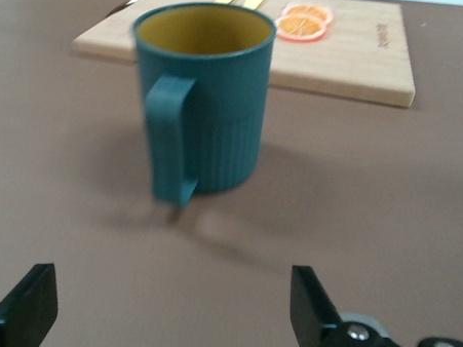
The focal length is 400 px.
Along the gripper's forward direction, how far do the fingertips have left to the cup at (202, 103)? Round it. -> 0.05 m
